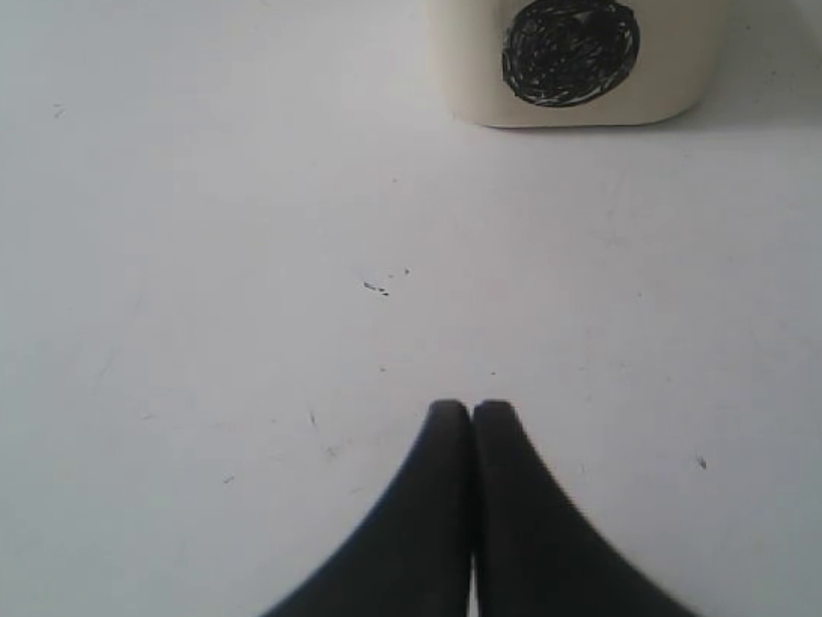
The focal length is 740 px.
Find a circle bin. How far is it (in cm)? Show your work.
Pixel: (560, 26)
Opposite edges: (428, 27), (724, 27)
Apparent span = 724 - 428 = 296 px
Real span ~ 14.4 cm
Distance from the camera = focal length * real span / apparent span = 740 * 14.4 / 296 = 36.0 cm
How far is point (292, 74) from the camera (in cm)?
46.0
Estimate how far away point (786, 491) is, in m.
0.243
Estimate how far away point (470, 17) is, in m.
0.350
